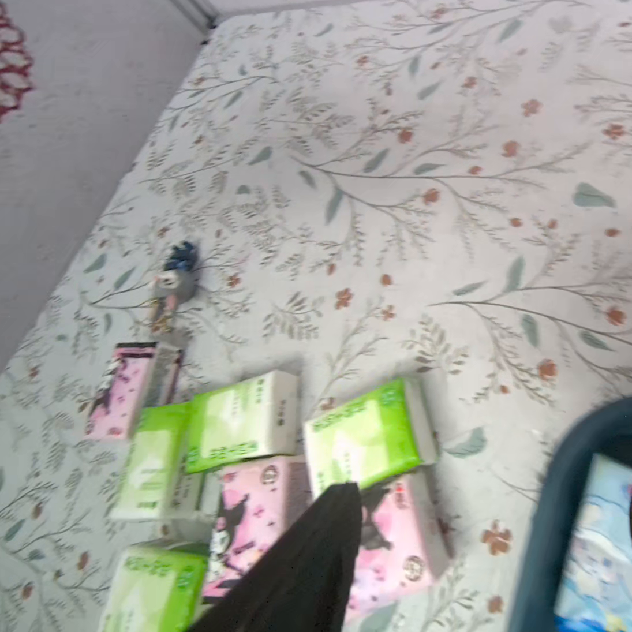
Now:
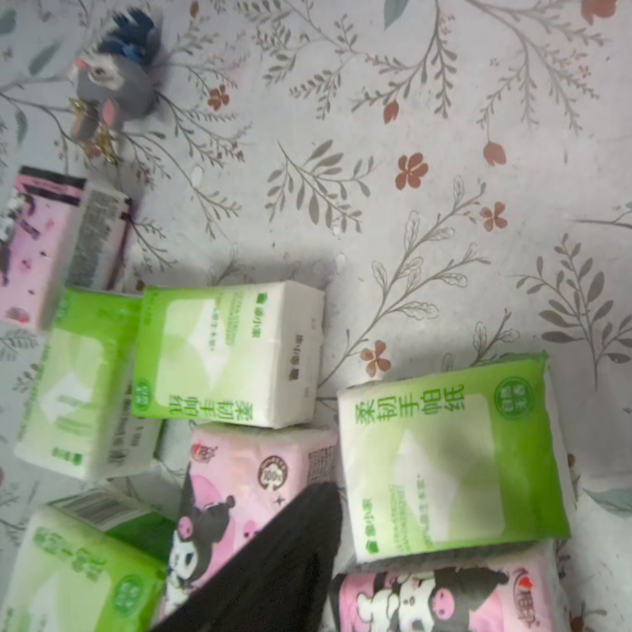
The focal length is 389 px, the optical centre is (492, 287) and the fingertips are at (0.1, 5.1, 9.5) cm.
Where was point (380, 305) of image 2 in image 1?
[330, 377]
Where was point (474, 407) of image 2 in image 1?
[370, 406]
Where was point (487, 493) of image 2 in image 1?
[379, 449]
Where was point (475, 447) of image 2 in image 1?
[372, 427]
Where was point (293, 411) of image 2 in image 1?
[282, 444]
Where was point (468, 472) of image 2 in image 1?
[369, 441]
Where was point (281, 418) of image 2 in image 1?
[274, 447]
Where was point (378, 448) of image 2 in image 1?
[324, 443]
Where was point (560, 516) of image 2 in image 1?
[416, 451]
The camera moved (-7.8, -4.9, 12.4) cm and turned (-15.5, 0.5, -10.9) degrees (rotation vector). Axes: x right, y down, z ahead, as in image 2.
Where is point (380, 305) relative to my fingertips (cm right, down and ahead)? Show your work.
In image 1: (330, 377)
Lens distortion: small, but non-square pixels can throw off triangulation
Depth by eye ~ 17.1 cm
Right of the camera = (x - centre x) * depth / focal length = (380 - 492) * 17.1 / 389 = -4.9 cm
Down from the camera = (y - centre y) * depth / focal length = (305 - 287) * 17.1 / 389 = 0.8 cm
Offset = (right, down, depth) - fingertips = (-4.9, 0.8, 17.1) - (0.1, 5.1, 9.5) = (-5.0, -4.3, 7.6) cm
If I closed now, would that point be between the fingertips? no
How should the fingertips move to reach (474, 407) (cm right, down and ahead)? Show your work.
In image 1: (370, 406)
Lens distortion: small
With the camera's turn undone = (370, 406) rotated by (15.5, -0.5, 10.9) degrees = (361, 274)
Shift in y = 274 - 407 = -133 px
Pixels from centre = 274 - 287 = -13 px
Depth = (focal length * move down - pixels from centre * move ahead) / shift = (389 * (-4.9) - (-13) * 12.4) / (-133) = (-1906.1 - (-161.2)) / (-133) = -1744.9 / (-133) = 13.1 cm
Right of the camera ~ -0.6 cm
Down from the camera ~ 3.8 cm
Offset = (right, down, depth) - fingertips = (-0.6, 3.8, 13.1) - (0.1, 5.1, 9.5) = (-0.7, -1.3, 3.6) cm
If I closed now, would that point be between the fingertips? no
